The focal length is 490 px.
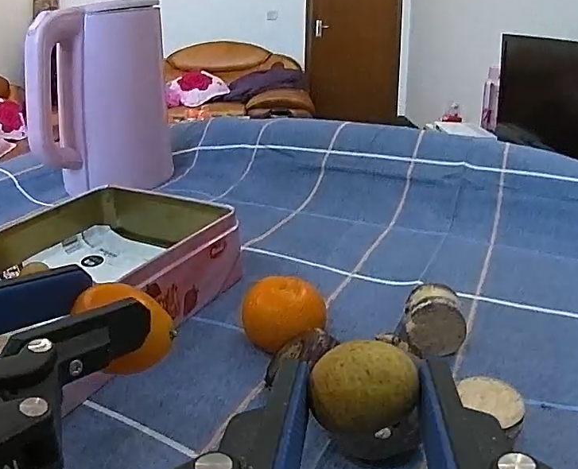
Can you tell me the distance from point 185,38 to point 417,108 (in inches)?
84.13

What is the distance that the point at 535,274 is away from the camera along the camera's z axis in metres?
0.323

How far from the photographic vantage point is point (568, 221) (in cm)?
37.2

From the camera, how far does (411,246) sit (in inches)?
14.72

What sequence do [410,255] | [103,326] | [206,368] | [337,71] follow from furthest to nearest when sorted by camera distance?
1. [337,71]
2. [410,255]
3. [206,368]
4. [103,326]

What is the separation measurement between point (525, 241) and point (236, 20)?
416.5 cm

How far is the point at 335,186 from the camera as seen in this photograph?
1.548 feet

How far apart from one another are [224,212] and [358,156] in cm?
19.2

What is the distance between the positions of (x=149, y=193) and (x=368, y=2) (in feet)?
13.964

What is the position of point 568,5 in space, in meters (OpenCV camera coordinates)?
(1.112, -0.962, 1.610)

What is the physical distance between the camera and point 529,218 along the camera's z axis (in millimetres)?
387

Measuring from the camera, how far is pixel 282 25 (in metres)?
4.059

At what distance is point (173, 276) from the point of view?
27.6cm

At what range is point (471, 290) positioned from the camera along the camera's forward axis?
308 mm

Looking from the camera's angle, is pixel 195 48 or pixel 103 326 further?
pixel 195 48

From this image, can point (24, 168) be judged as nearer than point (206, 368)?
No

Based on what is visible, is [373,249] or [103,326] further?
[373,249]

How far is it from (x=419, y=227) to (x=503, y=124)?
1876 mm

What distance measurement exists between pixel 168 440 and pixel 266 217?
0.263m

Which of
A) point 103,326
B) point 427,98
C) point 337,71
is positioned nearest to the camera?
point 103,326

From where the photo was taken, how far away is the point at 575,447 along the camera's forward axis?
0.571 ft

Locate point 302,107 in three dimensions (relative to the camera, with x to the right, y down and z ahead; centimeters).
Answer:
(8.3, -89.2, 337.0)

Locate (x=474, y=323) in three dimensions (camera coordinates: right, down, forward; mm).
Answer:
(110, 53, 274)
